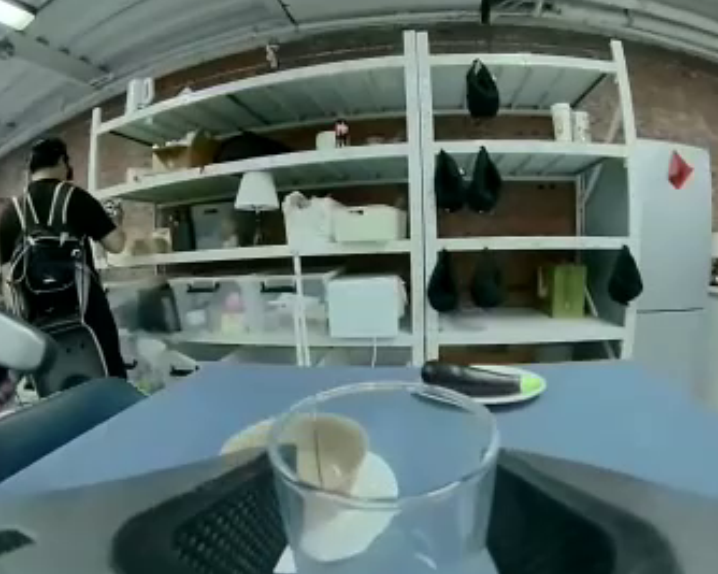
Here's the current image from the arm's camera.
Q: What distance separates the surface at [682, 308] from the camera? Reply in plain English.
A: From the lens, the surface at [682, 308] is about 3.7 feet away.
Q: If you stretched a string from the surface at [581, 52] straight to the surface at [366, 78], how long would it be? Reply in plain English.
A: The direct distance between the surface at [581, 52] and the surface at [366, 78] works out to 5.1 feet.
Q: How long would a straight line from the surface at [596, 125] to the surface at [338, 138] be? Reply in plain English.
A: Taking depth into account, the surface at [596, 125] and the surface at [338, 138] are 5.4 feet apart.
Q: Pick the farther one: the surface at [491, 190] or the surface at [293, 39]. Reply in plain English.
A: Comparing how far the surface at [491, 190] and the surface at [293, 39] are from the camera, the farther is the surface at [293, 39].
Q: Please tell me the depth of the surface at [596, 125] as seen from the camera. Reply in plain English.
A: Looking through the camera, the surface at [596, 125] is about 5.3 feet away.
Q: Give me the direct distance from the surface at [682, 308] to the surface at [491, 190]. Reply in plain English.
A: Going straight from the surface at [682, 308] to the surface at [491, 190] covers 3.8 feet.
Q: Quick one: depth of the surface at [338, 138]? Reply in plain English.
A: The camera is separated from the surface at [338, 138] by 4.8 feet.
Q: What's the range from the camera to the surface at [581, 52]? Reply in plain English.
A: Measured from the camera, the surface at [581, 52] is 5.1 feet away.
